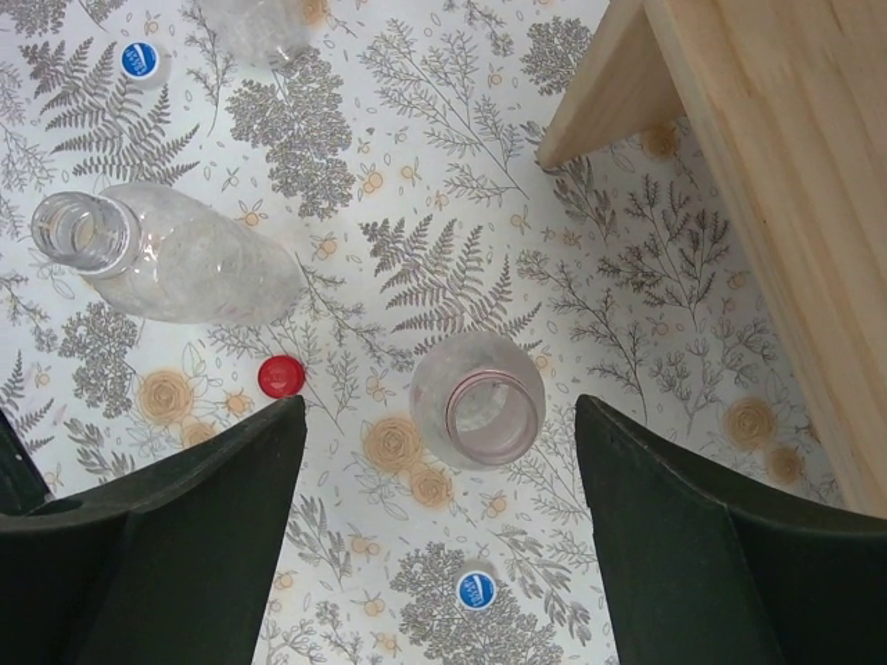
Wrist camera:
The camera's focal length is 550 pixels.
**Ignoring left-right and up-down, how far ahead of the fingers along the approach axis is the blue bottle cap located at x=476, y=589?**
Approx. 30 mm

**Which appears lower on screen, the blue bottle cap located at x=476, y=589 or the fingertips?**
The blue bottle cap located at x=476, y=589

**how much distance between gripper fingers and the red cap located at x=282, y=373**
Approx. 269 mm

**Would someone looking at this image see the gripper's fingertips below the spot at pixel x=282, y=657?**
No

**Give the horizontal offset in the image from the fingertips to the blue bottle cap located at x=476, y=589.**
24 mm to the right

